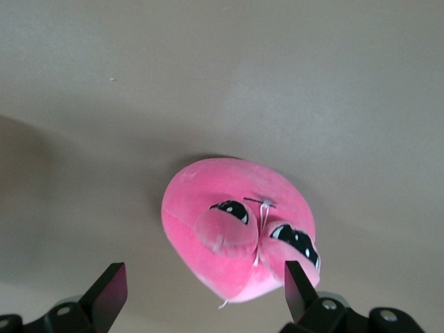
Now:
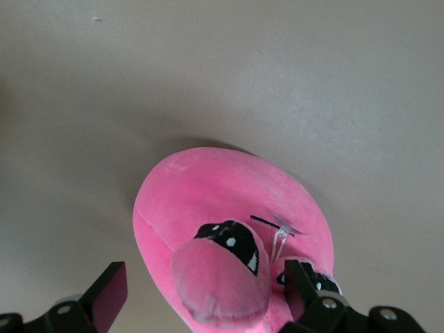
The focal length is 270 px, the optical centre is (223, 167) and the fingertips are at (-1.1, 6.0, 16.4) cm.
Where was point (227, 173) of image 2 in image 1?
[224, 172]
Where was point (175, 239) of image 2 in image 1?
[194, 221]
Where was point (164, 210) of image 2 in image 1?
[184, 204]
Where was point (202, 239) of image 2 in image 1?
[211, 209]
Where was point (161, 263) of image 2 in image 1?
[187, 241]
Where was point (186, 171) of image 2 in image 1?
[195, 176]
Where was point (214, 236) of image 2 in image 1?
[218, 207]
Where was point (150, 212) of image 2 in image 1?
[174, 208]
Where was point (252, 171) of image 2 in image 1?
[242, 169]
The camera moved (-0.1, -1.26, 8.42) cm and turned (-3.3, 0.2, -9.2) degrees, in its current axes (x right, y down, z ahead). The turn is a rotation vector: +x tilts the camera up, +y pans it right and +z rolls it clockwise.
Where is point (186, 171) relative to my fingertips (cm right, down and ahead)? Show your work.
Same point in image 1: (195, 176)
Lens distortion: small, but there's too little parallax to triangulate reliably
Depth ≈ 23.1 cm
Right of the camera = (x - centre x) × depth / focal length = (186 - 223) × 23.1 / 270 = -3.2 cm
Down from the camera = (y - centre y) × depth / focal length = (171 - 167) × 23.1 / 270 = 0.3 cm
Offset = (right, down, depth) - fingertips = (-3.2, 0.3, 23.1) - (-1.1, 6.0, 16.4) = (-2.1, -5.7, 6.7) cm
Is that point where the fingertips would close? no
